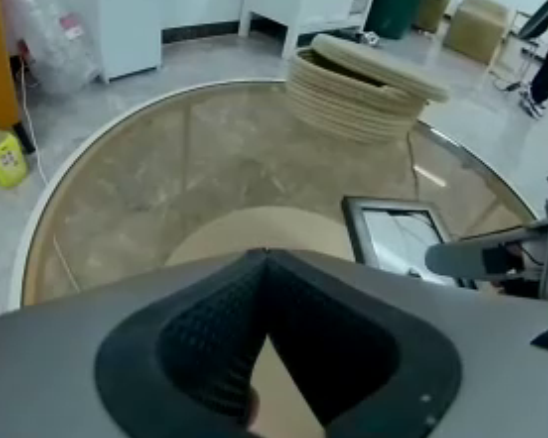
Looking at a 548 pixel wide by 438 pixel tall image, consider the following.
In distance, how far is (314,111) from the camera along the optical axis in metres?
0.379

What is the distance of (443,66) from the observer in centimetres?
219.1

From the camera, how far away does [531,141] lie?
1.583 metres

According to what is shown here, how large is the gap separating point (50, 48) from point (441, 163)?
1.250 meters

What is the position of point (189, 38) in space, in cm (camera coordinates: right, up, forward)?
(-52.7, 107.0, 154.4)

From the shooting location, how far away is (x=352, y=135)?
15.10 inches

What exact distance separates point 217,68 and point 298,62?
1223 mm

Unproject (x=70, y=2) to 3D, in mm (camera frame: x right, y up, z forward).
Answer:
(-825, 784, 818)

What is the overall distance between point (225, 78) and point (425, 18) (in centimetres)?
304.3

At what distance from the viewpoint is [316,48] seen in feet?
1.160

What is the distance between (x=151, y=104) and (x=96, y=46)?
981mm

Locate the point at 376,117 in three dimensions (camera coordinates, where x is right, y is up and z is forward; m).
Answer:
(0.136, 0.125, 0.365)

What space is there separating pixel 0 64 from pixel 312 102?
0.774 metres

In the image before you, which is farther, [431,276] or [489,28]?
[489,28]

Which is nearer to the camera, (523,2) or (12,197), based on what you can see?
(12,197)

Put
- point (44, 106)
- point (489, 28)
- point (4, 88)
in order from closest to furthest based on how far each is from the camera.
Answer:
1. point (4, 88)
2. point (44, 106)
3. point (489, 28)

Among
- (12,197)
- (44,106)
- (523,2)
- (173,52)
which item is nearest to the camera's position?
(12,197)

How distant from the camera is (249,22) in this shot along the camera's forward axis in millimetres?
1668

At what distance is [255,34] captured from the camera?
70.87 inches

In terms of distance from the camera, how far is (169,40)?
1460 mm

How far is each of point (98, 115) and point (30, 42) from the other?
1.246 ft

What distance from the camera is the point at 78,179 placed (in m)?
0.271
